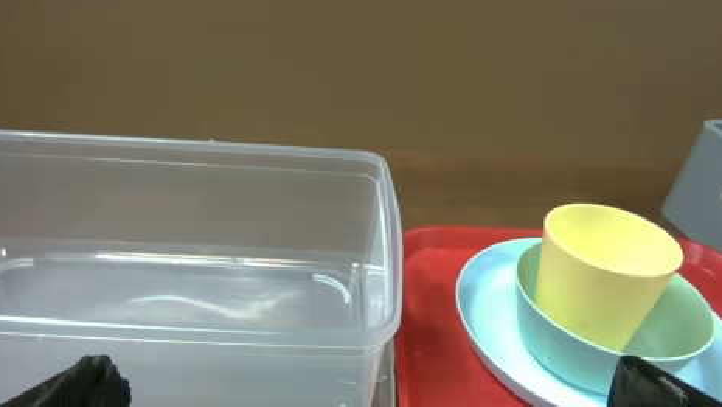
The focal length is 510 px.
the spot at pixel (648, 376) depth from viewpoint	3.2 inches
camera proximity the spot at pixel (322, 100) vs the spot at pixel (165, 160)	the spot at pixel (165, 160)
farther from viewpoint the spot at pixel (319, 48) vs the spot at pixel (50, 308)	the spot at pixel (319, 48)
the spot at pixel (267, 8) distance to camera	21.4 inches
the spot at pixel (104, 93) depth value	22.9 inches
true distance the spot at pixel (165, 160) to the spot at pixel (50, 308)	5.0 inches
